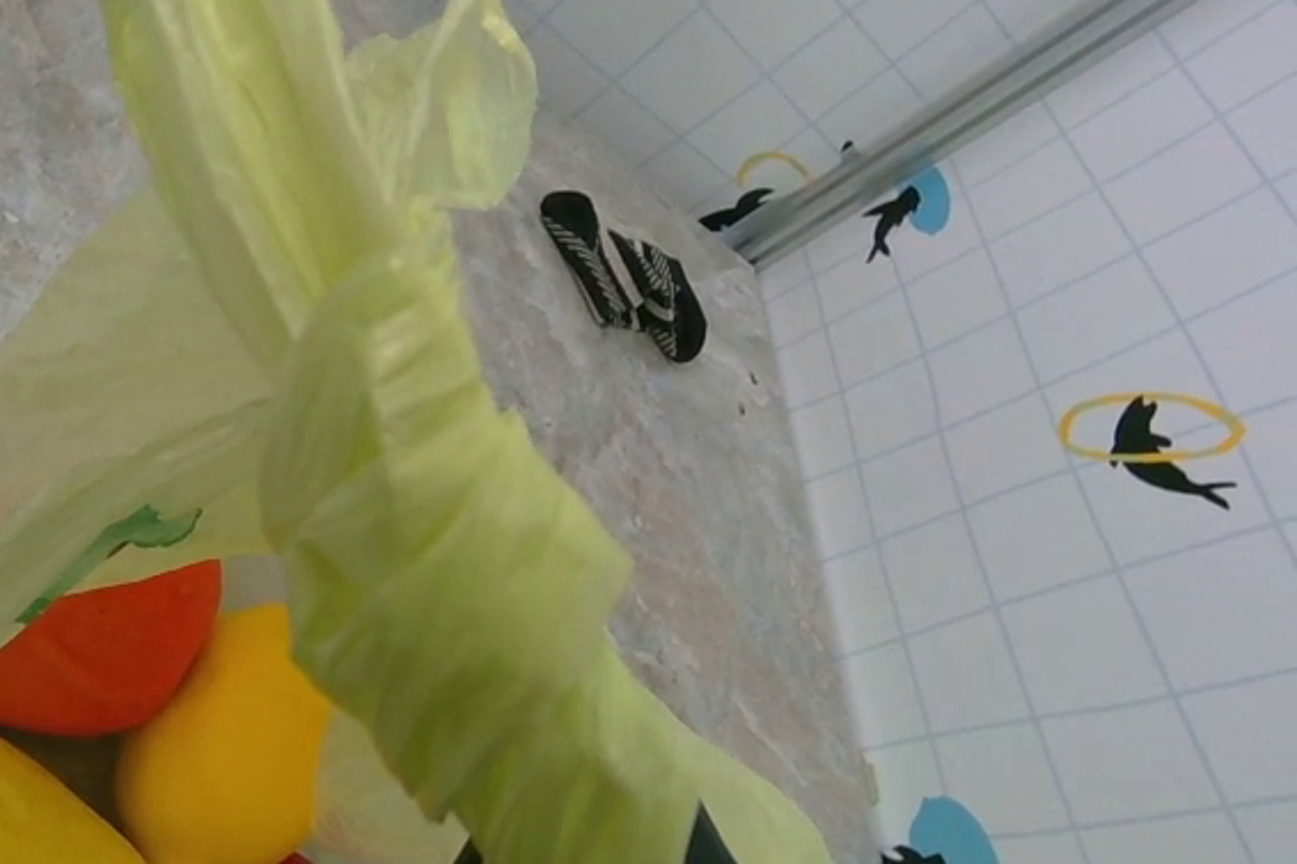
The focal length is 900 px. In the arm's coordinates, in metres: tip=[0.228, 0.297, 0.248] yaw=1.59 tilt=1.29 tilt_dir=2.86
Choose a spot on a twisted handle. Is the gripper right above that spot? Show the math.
Twisted handle: at (496, 690)
Where the gripper would land: below the image
Offset right in the image ≈ -0.026 m
Offset up in the image ≈ -0.008 m (measured parallel to the ground, though from here the point appears above the landing spot)
Image right, in the arm's axes = (cos(yaw), sin(yaw)) = (cos(1.59), sin(1.59)) = (-0.019, 1.000)
Image up, in the arm's axes = (-sin(yaw), cos(yaw)) = (-1.000, -0.019)
Move = offset right · image right + offset up · image up = -0.026 · (-0.019, 1.000) + (-0.008) · (-1.000, -0.019) = (0.008, -0.026) m
Target = tip + move = (0.228, 0.297) + (0.008, -0.026) = (0.236, 0.271) m
Distance to move = √(0.008² + (-0.026)²) = 0.027 m
Lined up (within 0.02 m)? 0.027 ≥ 0.02, so no
